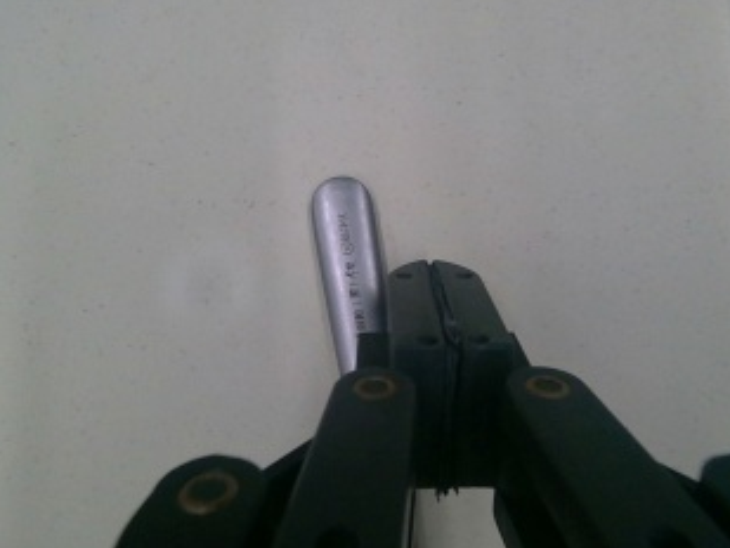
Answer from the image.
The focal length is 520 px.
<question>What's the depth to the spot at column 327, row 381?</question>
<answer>114 mm.</answer>
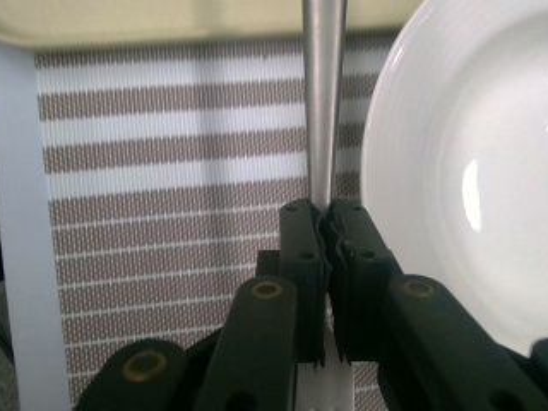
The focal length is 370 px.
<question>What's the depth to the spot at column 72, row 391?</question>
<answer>164 mm.</answer>
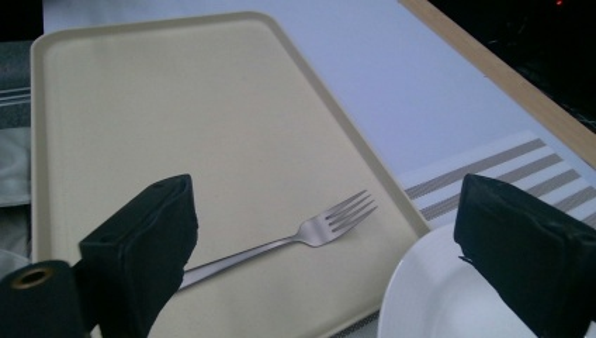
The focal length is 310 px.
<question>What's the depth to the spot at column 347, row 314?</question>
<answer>210 mm.</answer>
